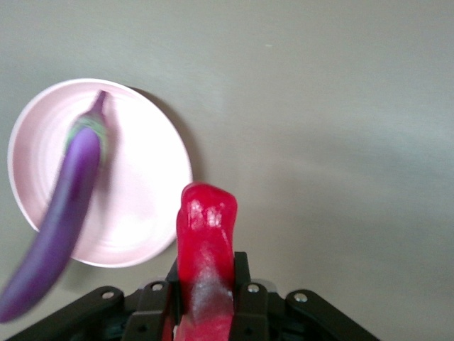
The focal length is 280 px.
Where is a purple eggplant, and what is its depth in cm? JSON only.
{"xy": [68, 205], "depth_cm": 25.9}
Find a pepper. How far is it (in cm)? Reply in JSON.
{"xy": [205, 249], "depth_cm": 12.0}
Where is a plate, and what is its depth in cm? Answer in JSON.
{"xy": [142, 205], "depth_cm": 29.8}
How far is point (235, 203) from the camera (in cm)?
12.4
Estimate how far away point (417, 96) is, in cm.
25.1
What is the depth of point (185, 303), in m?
0.12
